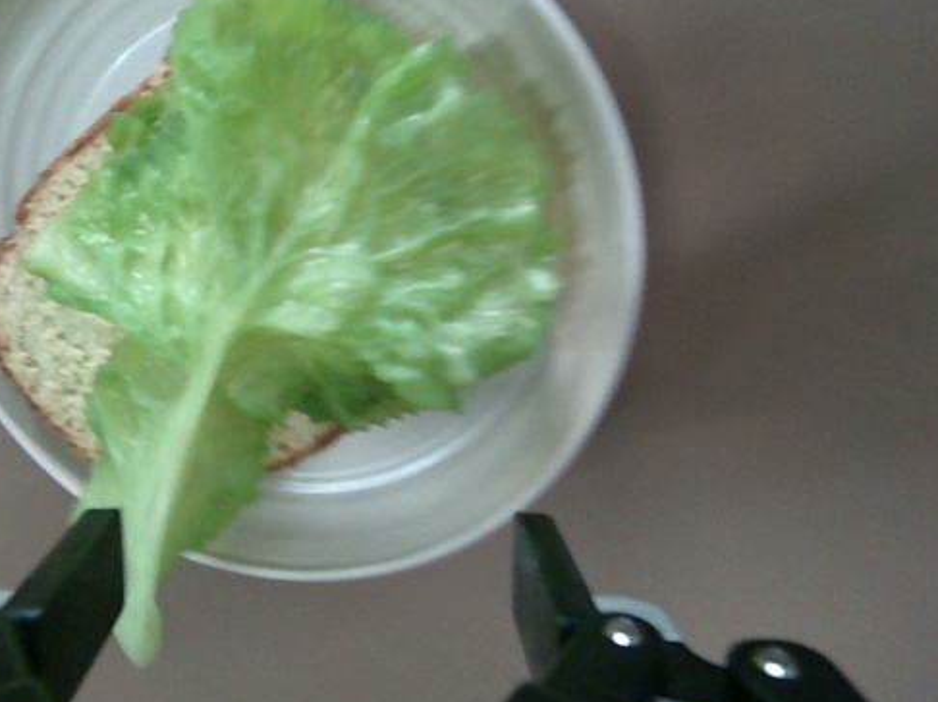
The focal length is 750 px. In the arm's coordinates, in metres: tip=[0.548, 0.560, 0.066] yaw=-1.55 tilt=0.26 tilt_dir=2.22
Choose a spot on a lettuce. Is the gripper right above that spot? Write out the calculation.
Lettuce: at (307, 232)
Where the gripper would land: (388, 394)
Offset right in the image ≈ -0.011 m
Offset up in the image ≈ 0.061 m
Image right, in the arm's axes = (cos(yaw), sin(yaw)) = (cos(-1.55), sin(-1.55)) = (0.021, -1.000)
Image up, in the arm's axes = (-sin(yaw), cos(yaw)) = (1.000, 0.021)
Move = offset right * image right + offset up * image up = -0.011 * (0.021, -1.000) + 0.061 * (1.000, 0.021) = (0.061, 0.012) m
Goal = tip + move = (0.548, 0.560) + (0.061, 0.012) = (0.609, 0.572) m
Distance to move = sqrt(0.061^2 + 0.012^2) = 0.062 m
Lined up (within 0.02 m)? 0.062 >= 0.02, so no
